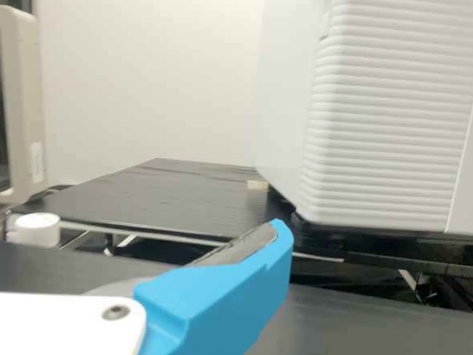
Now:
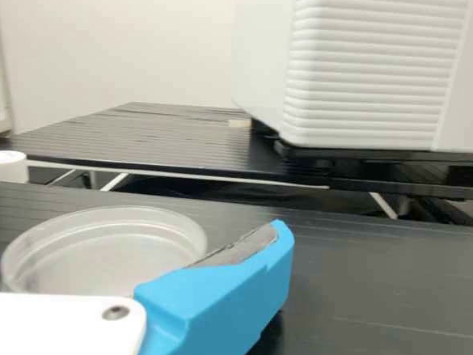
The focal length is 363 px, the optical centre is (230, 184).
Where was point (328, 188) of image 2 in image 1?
[343, 260]
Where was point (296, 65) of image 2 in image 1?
[312, 149]
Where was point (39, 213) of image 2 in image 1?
[69, 281]
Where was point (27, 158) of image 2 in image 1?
[60, 220]
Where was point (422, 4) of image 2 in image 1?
[430, 101]
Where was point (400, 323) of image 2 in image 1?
out of view
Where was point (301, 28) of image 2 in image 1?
[318, 118]
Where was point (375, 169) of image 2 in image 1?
[390, 243]
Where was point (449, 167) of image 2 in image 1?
[465, 247]
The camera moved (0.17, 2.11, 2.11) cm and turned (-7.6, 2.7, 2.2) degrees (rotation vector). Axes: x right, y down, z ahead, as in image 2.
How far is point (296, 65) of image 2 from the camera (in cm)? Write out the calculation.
In image 1: (312, 149)
Lens distortion: small
With the camera's turn undone = (312, 149) rotated by (7.6, -2.7, -2.2) degrees = (293, 97)
Disparity in y = 97 - 65 = 32 px
Pixels from centre = 97 - 184 = -87 px
Depth = (focal length · move down - pixels from centre · move ahead) / disparity = (363 · 2.11 - (-87) · 2.11) / 32 = (765.93 - (-183.57)) / 32 = 949.5 / 32 = 29.7 cm
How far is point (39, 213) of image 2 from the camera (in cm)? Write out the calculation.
In image 1: (69, 281)
Lens distortion: small
With the camera's turn undone = (69, 281) rotated by (7.6, -2.7, -2.2) degrees = (56, 239)
Disparity in y = 239 - 213 = 26 px
Pixels from centre = 239 - 184 = 55 px
Depth = (focal length · move down - pixels from centre · move ahead) / disparity = (363 · 2.11 - 55 · 2.11) / 26 = (765.93 - 116.05) / 26 = 649.88 / 26 = 25.0 cm
